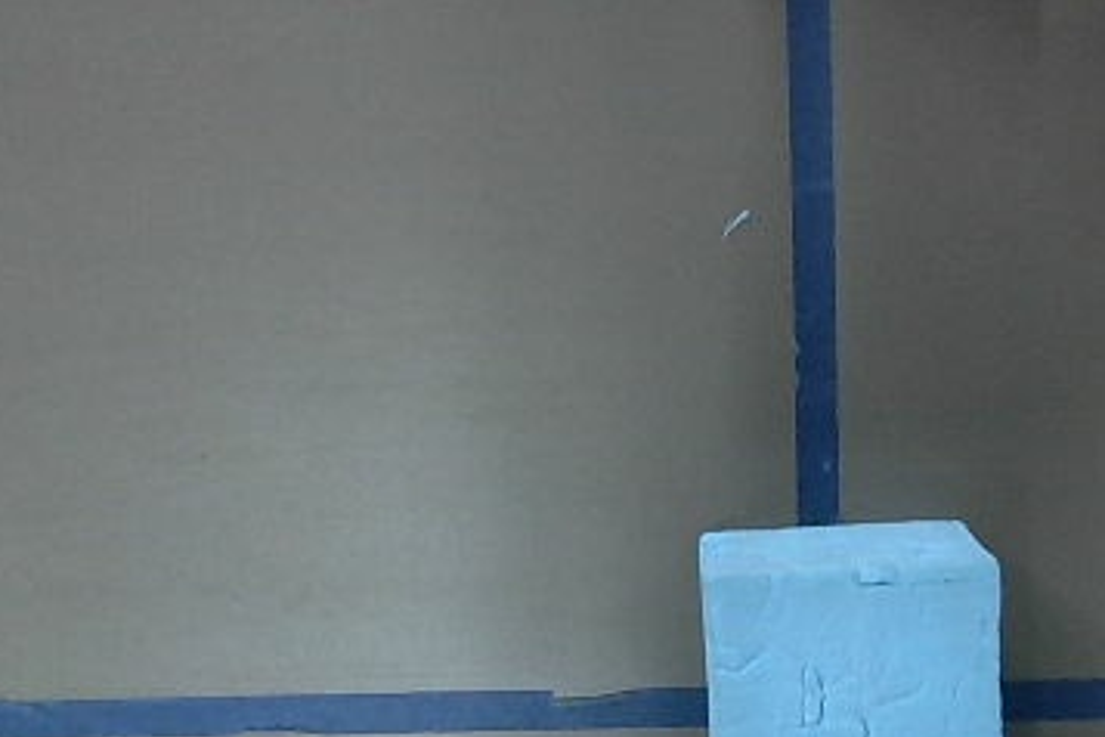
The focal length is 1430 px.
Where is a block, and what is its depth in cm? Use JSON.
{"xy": [852, 636], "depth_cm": 27.5}
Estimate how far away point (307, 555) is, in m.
0.32
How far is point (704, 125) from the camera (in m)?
0.31
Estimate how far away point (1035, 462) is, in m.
0.31
